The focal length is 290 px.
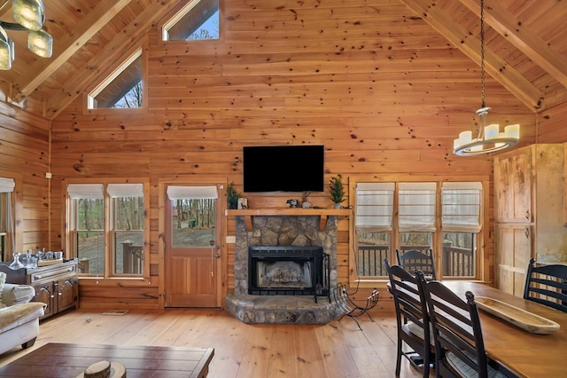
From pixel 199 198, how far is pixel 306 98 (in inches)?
94.8

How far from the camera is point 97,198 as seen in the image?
15.9 ft

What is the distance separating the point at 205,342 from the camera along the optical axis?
351 cm

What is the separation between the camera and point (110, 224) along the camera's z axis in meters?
4.88

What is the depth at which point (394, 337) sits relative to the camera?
11.9 feet

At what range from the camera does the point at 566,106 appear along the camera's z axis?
13.1 feet

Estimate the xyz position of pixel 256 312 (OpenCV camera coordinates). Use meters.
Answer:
(-0.38, 1.75, 4.04)

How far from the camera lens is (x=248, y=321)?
13.3ft

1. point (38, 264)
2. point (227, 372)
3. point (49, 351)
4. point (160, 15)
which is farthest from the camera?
point (160, 15)

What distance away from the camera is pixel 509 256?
415 centimetres

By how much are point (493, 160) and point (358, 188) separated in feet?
7.18

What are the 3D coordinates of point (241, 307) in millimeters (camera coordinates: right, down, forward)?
(-609, 1712, 4137)

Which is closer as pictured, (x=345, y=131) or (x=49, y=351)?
(x=49, y=351)

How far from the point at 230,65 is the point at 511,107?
180 inches

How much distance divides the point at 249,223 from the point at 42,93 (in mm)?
4011

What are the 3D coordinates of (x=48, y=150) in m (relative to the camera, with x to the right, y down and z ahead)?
(-3.96, -0.65, 4.82)

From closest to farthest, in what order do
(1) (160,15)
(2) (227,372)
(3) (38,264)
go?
(2) (227,372), (3) (38,264), (1) (160,15)

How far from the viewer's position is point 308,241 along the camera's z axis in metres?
4.57

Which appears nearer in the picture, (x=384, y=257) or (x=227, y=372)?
(x=227, y=372)

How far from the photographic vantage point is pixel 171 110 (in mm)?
4797

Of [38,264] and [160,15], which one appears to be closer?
[38,264]

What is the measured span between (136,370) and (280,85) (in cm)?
415

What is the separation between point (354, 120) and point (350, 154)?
1.88ft
